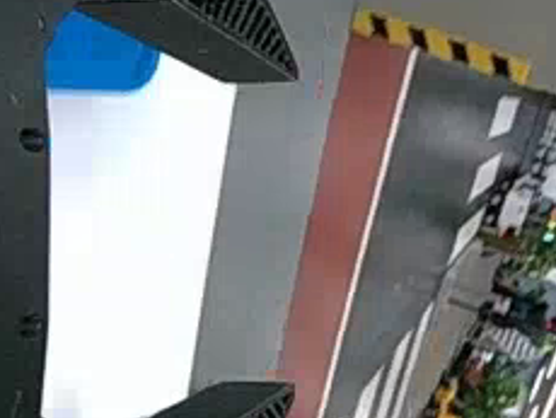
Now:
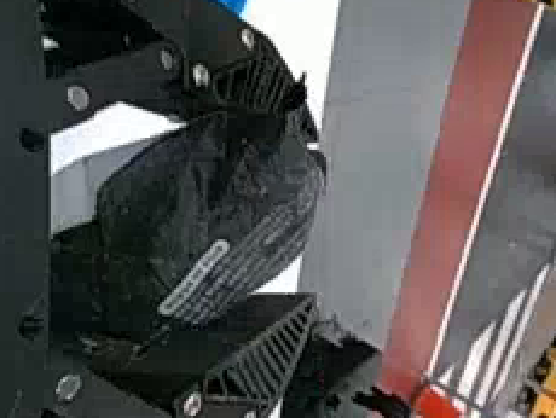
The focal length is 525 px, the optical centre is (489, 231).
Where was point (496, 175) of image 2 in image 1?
[376, 221]
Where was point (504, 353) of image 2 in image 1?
[392, 402]
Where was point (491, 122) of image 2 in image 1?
[370, 165]
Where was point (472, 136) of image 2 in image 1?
[350, 181]
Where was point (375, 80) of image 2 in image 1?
[247, 128]
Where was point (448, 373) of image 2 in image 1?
out of view
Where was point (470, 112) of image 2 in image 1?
[346, 156]
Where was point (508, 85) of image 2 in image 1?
[385, 129]
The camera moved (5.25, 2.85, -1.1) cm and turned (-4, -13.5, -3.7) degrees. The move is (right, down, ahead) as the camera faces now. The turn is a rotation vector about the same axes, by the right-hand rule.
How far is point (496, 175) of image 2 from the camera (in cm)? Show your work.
Match in image 1: (376, 221)
Lens distortion: small
Without the rotation = (376, 221) rotated by (4, 13.5, 3.7) degrees = (503, 182)
Parallax in x = 503 - 496 = 7 px, too small to triangulate
Estimated depth ~ 333.8 cm
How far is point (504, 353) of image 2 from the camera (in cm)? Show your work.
Match in image 1: (392, 402)
Lens distortion: small
Without the rotation = (392, 402) rotated by (4, 13.5, 3.7) degrees = (508, 357)
Parallax in x = 508 - 504 = 4 px, too small to triangulate
Estimated depth ~ 560.2 cm
